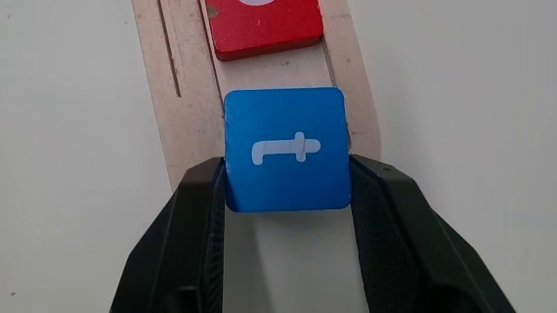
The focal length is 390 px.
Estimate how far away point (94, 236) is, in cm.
11.0
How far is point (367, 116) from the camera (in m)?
0.114
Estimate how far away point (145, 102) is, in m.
0.114
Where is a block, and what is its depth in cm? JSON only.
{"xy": [287, 159], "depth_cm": 9.2}
